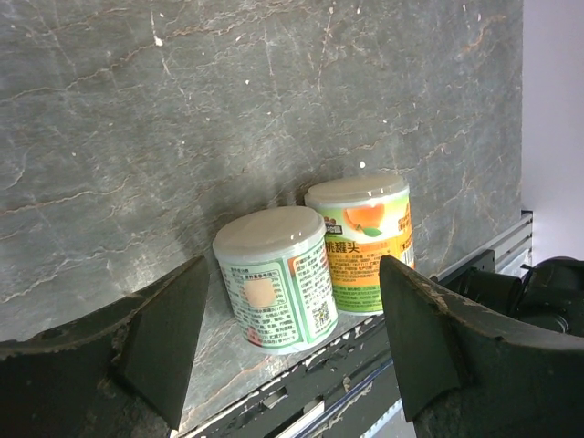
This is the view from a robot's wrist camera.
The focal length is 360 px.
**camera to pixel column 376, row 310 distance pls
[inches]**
9.8

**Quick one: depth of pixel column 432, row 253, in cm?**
43.0

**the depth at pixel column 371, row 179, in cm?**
26.0

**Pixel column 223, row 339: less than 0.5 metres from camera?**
Yes

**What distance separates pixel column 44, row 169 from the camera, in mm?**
167

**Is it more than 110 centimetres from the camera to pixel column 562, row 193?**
No

